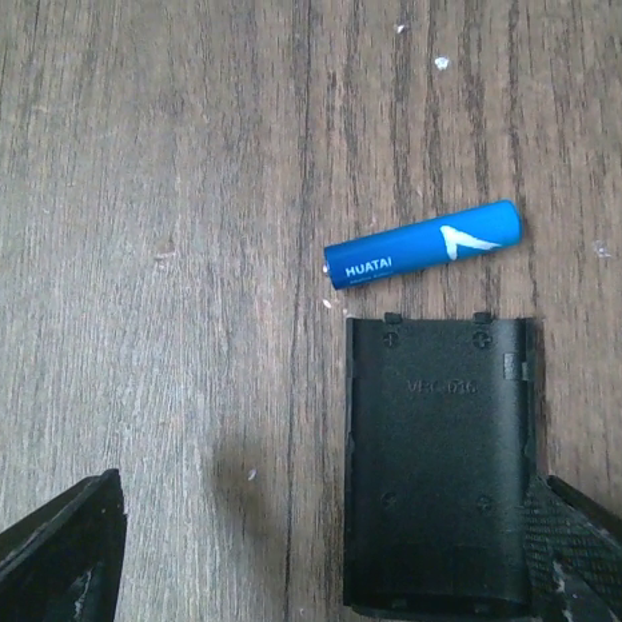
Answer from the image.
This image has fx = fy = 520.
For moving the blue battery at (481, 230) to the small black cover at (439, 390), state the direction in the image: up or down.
down
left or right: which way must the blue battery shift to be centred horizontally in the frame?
left
